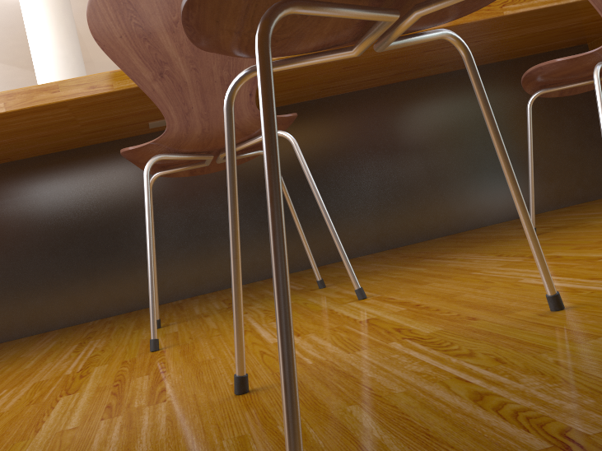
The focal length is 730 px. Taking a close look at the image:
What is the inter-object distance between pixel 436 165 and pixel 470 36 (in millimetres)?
632

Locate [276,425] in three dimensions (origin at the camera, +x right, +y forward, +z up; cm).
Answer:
(-2, 70, -19)

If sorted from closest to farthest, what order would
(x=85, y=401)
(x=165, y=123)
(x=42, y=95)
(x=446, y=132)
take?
(x=85, y=401) → (x=42, y=95) → (x=165, y=123) → (x=446, y=132)

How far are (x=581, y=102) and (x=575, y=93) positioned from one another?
0.81 meters

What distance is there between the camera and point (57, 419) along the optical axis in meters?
0.95

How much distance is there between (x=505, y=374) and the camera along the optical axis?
70 cm

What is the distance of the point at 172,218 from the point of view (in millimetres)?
2381

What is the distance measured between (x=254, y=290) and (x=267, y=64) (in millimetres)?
1635

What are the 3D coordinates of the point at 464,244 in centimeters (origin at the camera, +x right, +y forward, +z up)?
(47, 211, -5)

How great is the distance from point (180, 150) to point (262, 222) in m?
1.00

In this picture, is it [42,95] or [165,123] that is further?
[165,123]

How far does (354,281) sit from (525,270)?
1.04 ft

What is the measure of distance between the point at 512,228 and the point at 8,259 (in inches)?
62.1

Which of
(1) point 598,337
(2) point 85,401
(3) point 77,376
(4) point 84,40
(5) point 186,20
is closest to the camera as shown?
(5) point 186,20

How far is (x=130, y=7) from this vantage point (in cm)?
137

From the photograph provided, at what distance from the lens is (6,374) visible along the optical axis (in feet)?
4.91

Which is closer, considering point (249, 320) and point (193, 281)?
point (249, 320)

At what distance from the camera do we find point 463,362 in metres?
0.78

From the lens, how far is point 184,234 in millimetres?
2387

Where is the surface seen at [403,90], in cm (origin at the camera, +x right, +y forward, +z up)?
(35, 254, 47)

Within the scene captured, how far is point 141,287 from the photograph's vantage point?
7.73 ft

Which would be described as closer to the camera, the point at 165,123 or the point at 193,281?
the point at 165,123

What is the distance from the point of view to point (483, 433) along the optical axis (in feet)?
1.84
